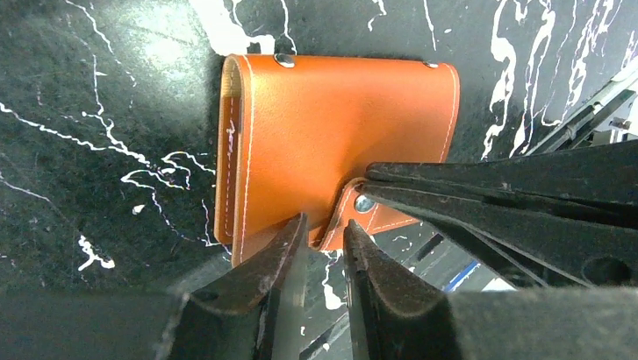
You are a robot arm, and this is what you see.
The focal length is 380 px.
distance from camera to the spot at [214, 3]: 11 centimetres
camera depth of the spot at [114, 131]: 11 centimetres
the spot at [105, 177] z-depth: 11 centimetres
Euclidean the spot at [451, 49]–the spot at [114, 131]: 15 centimetres
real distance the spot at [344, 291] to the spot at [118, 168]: 14 centimetres
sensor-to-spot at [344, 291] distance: 22 centimetres
